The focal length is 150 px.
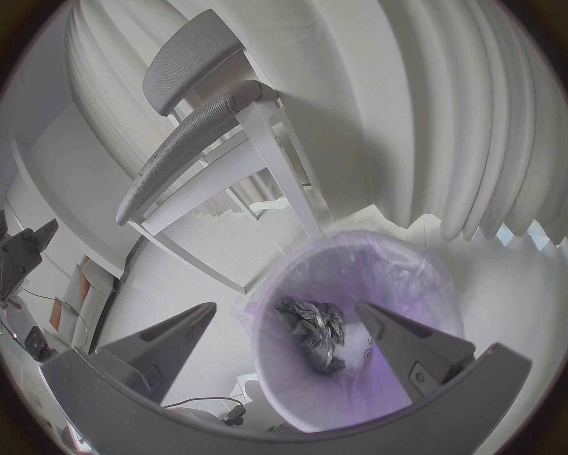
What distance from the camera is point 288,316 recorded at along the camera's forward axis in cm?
20.6

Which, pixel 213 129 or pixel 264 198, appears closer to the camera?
pixel 213 129

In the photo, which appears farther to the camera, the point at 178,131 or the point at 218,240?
the point at 218,240

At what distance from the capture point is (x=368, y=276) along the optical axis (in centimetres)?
19.3

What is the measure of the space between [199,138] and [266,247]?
51.0 centimetres

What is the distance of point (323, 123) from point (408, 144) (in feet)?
0.57

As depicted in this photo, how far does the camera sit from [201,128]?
12.0cm

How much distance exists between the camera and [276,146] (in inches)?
6.09

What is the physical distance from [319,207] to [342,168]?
0.841 ft

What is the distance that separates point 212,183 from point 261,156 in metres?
0.08

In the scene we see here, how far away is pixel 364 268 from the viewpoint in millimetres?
192

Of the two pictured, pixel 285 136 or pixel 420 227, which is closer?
pixel 420 227

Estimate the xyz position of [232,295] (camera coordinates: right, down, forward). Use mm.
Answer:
(-193, 255, 534)

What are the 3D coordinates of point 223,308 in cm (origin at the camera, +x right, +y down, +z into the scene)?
(-22.8, 30.1, 51.5)

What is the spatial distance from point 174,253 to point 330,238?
352 millimetres

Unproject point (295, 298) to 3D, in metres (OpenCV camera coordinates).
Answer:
(0.017, 0.103, 0.211)

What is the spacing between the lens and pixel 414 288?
0.433ft

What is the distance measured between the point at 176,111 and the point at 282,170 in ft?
1.90

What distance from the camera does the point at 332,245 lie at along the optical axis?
7.90 inches

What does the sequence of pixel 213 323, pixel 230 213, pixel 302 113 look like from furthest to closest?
pixel 230 213
pixel 213 323
pixel 302 113

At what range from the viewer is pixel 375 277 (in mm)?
185

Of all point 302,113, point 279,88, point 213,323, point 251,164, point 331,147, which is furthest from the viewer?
point 213,323

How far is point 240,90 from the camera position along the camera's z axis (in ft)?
0.34
